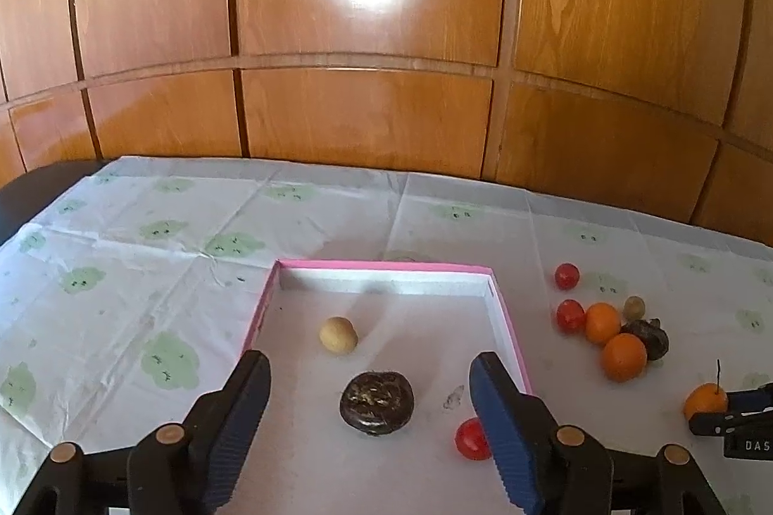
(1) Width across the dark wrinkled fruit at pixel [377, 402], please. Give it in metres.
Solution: My estimate is 0.045 m.
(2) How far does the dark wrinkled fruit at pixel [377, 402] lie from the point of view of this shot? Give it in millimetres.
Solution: 220 mm, roughly.
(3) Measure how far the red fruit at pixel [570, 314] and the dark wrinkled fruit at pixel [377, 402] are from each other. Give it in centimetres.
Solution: My estimate is 18.9 cm.
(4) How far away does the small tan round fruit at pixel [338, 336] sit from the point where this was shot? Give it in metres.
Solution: Looks like 0.268 m.
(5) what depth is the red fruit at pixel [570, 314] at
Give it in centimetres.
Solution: Somewhere near 29.9 cm.
